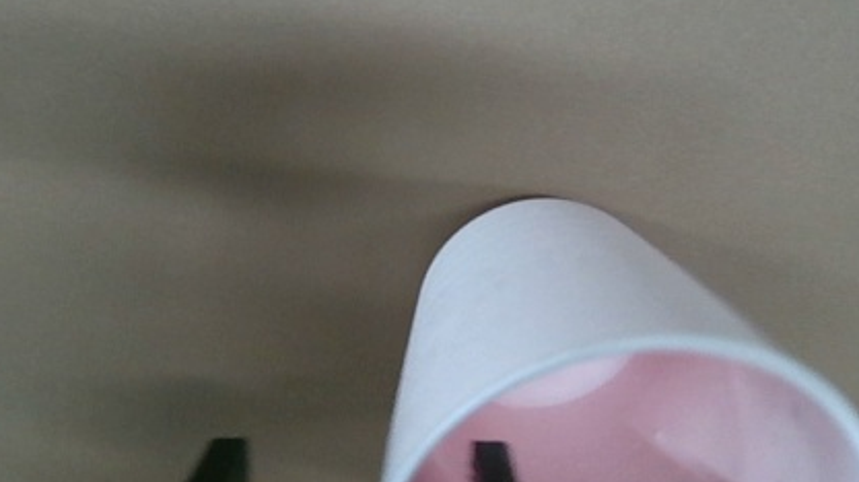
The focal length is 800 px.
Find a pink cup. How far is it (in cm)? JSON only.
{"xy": [664, 433], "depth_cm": 17.4}
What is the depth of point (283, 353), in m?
0.194
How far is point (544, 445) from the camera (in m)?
0.186
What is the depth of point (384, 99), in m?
0.176
